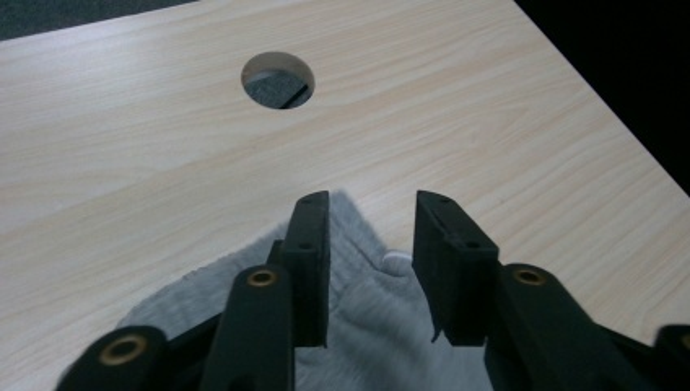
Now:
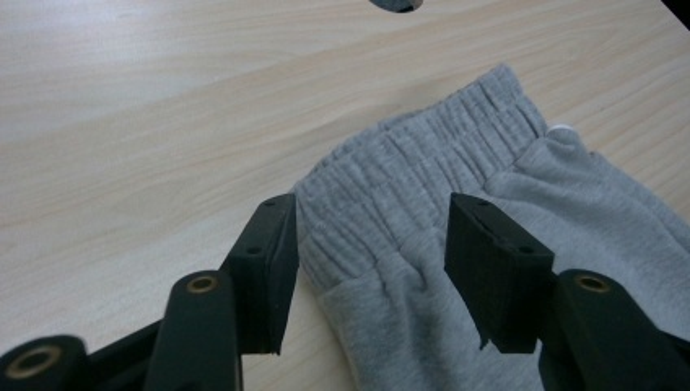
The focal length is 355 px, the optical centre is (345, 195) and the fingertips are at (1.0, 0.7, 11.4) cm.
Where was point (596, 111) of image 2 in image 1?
[495, 205]
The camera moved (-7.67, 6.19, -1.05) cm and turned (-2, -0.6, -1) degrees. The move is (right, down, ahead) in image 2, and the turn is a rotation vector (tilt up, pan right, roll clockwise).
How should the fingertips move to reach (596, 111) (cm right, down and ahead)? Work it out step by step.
Match in image 1: (495, 205)
Lens distortion: small
Corrected for the turn = (495, 205) rotated by (2, 0.6, 1) degrees = (499, 195)
Shift in x = 499 - 596 = -97 px
Pixels from centre = 499 - 345 = 154 px
Depth = (focal length · move right - pixels from centre · move ahead) / shift = (355 · (-7.67) - 154 · (-1.05)) / (-97) = (-2722.85 - (-161.7)) / (-97) = -2561.15 / (-97) = 26.4 cm
Right of the camera ≈ 18.9 cm
Down from the camera ≈ -6.3 cm
Offset = (right, down, depth) - fingertips = (18.9, -6.3, 26.4) - (1.0, 0.7, 11.4) = (17.9, -7.0, 15.0) cm
If I closed now, would that point be between the fingertips? no
